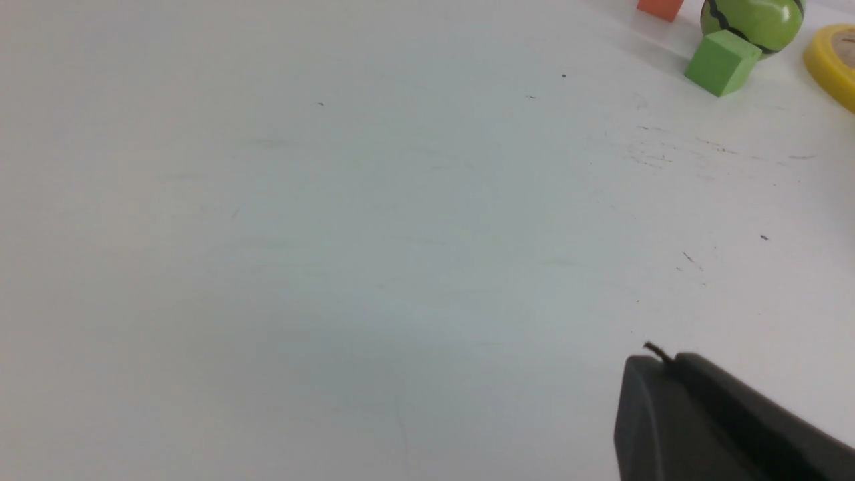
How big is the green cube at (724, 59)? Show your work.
True size ≈ 4.4 cm
Opposite edges: (706, 89), (738, 37)
Size in the image = √((738 − 706)² + (89 − 37)²) = 61 px
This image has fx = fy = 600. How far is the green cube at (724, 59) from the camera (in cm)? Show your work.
Distance = focal length × true size ÷ size in the image = 600 × 4.4 ÷ 61 = 43.3 cm
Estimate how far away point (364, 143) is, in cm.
33.2
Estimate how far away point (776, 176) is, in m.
0.396
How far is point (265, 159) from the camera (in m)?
0.305
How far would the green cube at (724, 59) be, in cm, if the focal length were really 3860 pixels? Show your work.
Distance = focal length × true size ÷ size in the image = 3860 × 4.4 ÷ 61 = 278.4 cm
